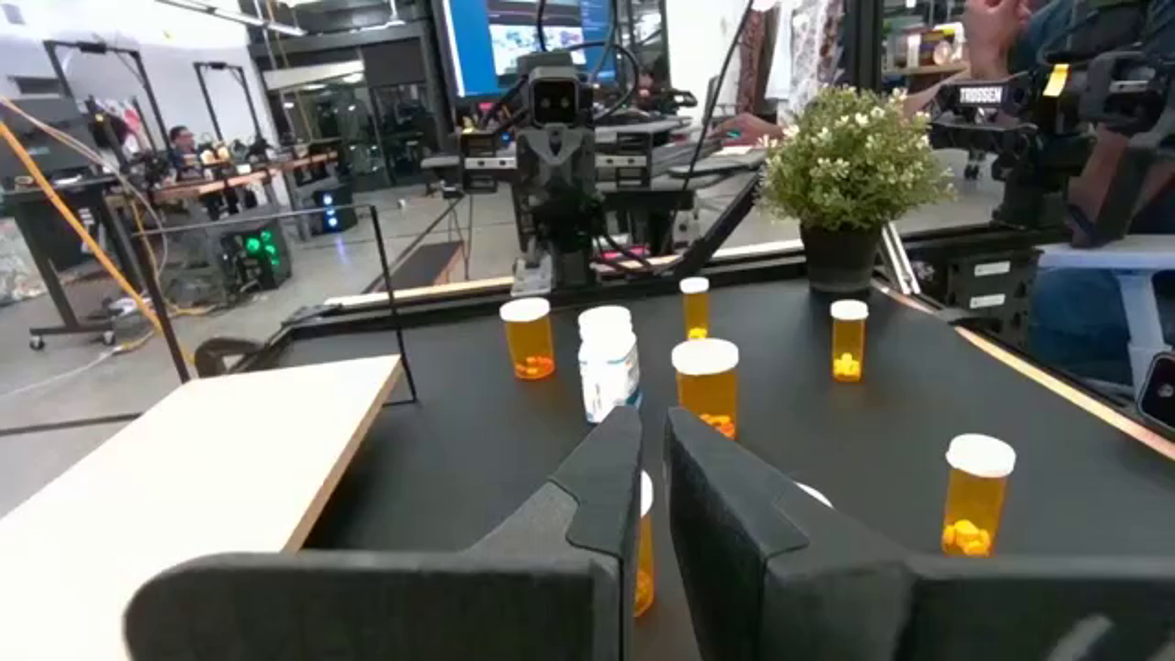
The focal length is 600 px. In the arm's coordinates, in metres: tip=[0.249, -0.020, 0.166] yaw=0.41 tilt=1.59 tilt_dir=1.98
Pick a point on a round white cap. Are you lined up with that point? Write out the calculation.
Round white cap: at (981, 456)
Where the gripper would land, going straight down: below the picture
Gap right in the picture ≈ 0.159 m
Gap up in the picture ≈ 0.147 m
Picture right, in the arm's axes = (cos(yaw), sin(yaw)) = (cos(0.41), sin(0.41)) = (0.917, 0.399)
Picture up, in the arm's axes = (-sin(yaw), cos(yaw)) = (-0.399, 0.917)
Move = gap right · picture right + gap up · picture up = 0.159 · (0.917, 0.399) + 0.147 · (-0.399, 0.917) = (0.087, 0.198) m
New position = tip + move = (0.249, -0.020) + (0.087, 0.198) = (0.336, 0.178) m
Distance to move = √(0.087² + 0.198²) = 0.216 m
Lined up (within 0.02 m)? 0.216 ≥ 0.02, so no
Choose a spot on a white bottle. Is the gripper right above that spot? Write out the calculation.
White bottle: at (610, 360)
Where the gripper would land, going straight down: below the picture
Gap right in the picture ≈ -0.012 m
Gap up in the picture ≈ 0.317 m
Picture right, in the arm's axes = (cos(yaw), sin(yaw)) = (cos(0.41), sin(0.41)) = (0.917, 0.399)
Picture up, in the arm's axes = (-sin(yaw), cos(yaw)) = (-0.399, 0.917)
Move = gap right · picture right + gap up · picture up = -0.012 · (0.917, 0.399) + 0.317 · (-0.399, 0.917) = (-0.137, 0.286) m
New position = tip + move = (0.249, -0.020) + (-0.137, 0.286) = (0.112, 0.266) m
Distance to move = √((-0.137)² + 0.286²) = 0.317 m
Lined up (within 0.02 m)? 0.317 ≥ 0.02, so no
